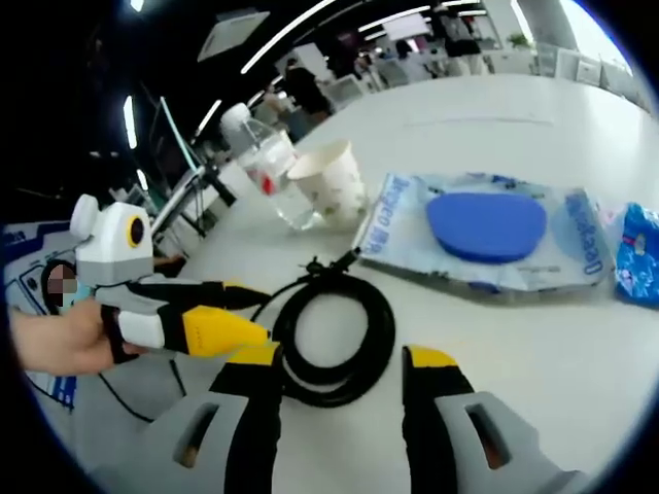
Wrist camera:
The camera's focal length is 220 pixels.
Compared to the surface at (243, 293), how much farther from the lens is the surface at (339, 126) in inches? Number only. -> 17.4
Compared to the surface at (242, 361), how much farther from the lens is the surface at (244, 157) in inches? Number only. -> 4.9
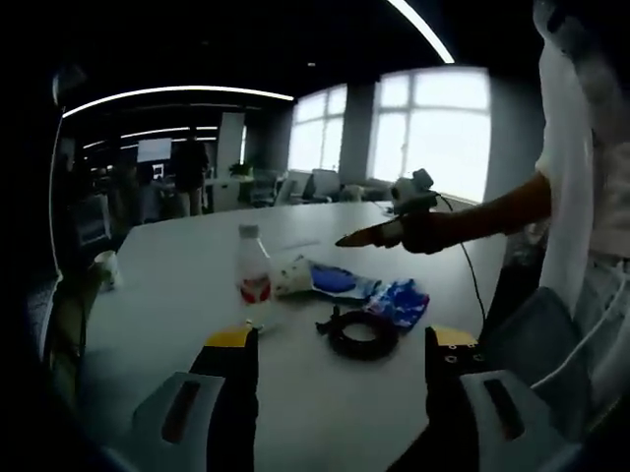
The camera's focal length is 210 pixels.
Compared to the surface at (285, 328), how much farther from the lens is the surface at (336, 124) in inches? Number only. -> 119.0
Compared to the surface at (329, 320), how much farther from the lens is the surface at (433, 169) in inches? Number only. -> 77.4
